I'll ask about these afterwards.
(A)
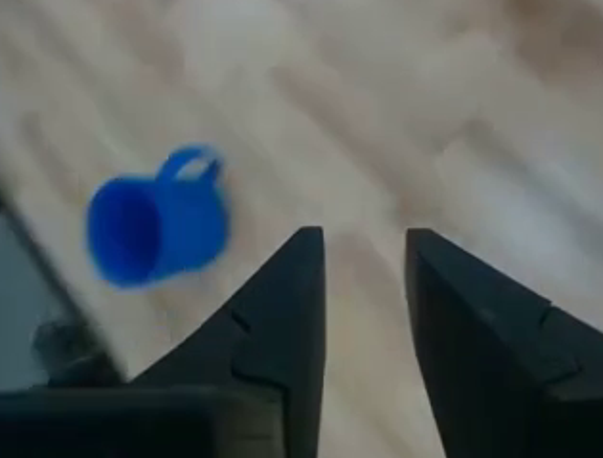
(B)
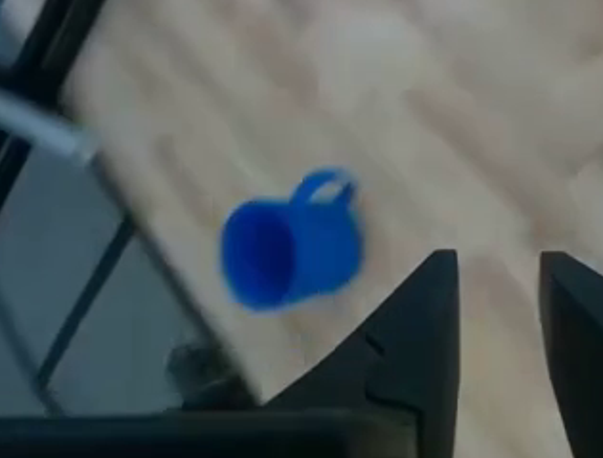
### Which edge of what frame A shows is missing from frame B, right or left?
right

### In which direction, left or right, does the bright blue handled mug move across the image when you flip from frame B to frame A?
left

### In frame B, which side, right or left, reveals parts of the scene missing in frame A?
left

